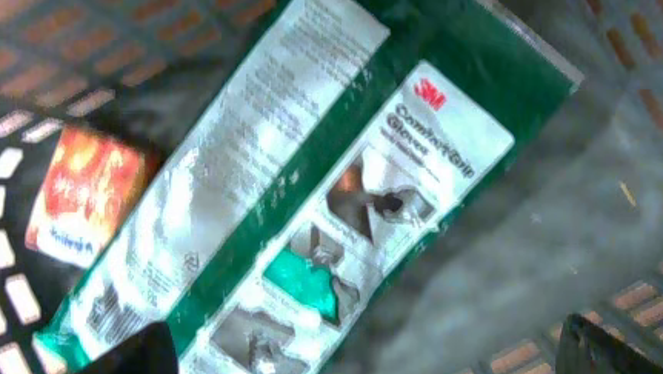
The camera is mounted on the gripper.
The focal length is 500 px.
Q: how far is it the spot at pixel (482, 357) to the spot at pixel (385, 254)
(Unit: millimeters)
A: 76
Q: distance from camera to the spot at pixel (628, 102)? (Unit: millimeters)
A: 260
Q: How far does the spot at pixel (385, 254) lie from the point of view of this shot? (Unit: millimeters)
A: 248
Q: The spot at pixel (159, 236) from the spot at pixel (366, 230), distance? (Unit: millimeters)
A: 107
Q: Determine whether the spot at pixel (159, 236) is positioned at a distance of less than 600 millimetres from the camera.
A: yes
